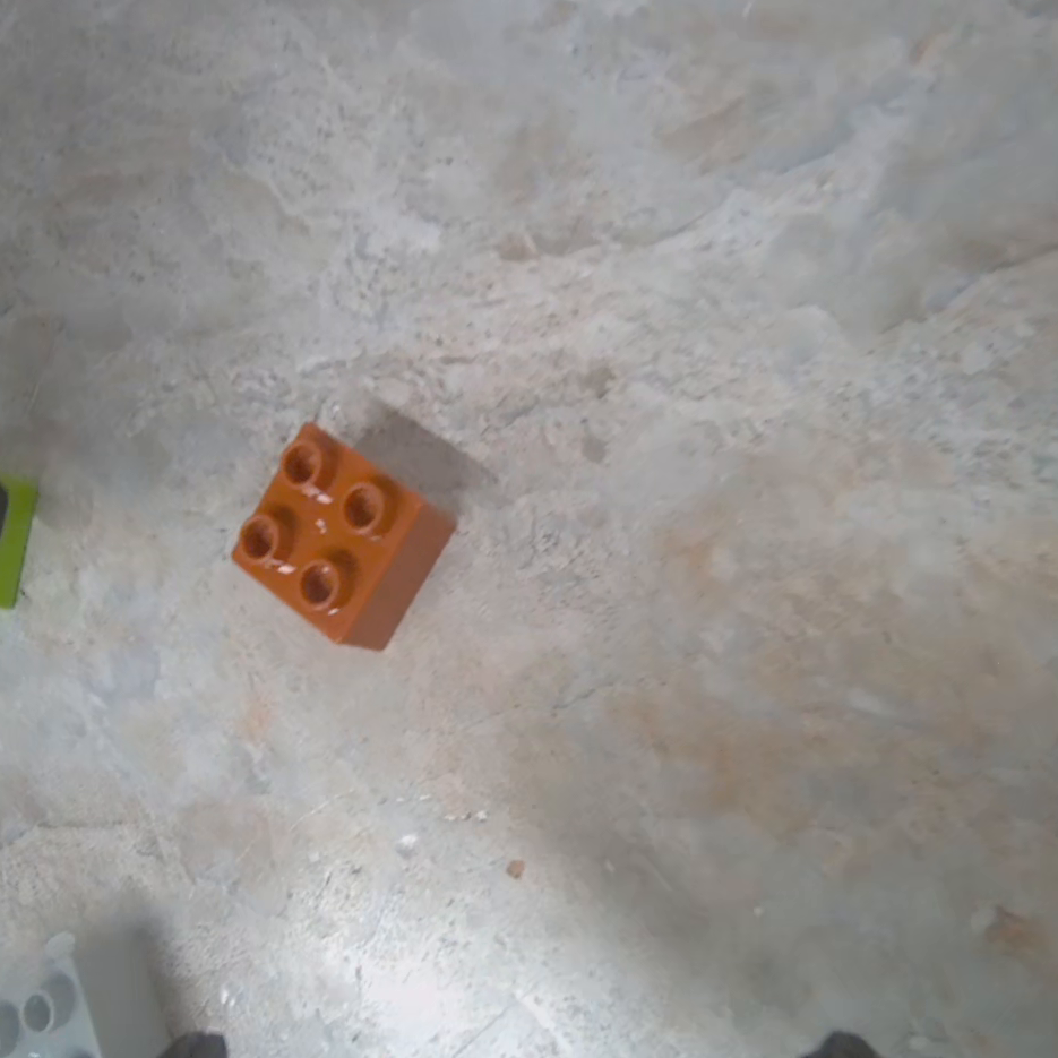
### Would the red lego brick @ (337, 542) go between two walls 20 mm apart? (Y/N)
N

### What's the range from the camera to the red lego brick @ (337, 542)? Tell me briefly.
The red lego brick @ (337, 542) appears at a camera distance of 0.153 m.

